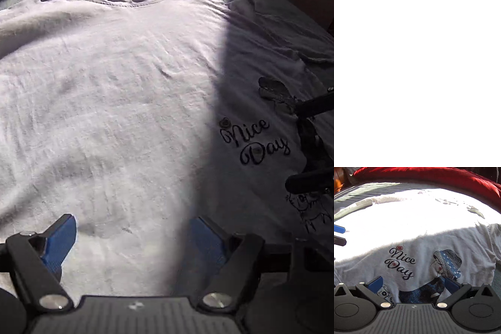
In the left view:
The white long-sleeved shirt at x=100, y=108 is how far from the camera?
The camera is 23.2 cm from the white long-sleeved shirt at x=100, y=108.

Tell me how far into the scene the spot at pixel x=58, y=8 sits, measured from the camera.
Somewhere near 28.9 cm.

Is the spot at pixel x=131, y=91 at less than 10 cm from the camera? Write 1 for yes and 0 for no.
0

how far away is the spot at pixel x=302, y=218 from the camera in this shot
About 22.6 cm.

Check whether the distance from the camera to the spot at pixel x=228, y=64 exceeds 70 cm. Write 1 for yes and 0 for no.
0

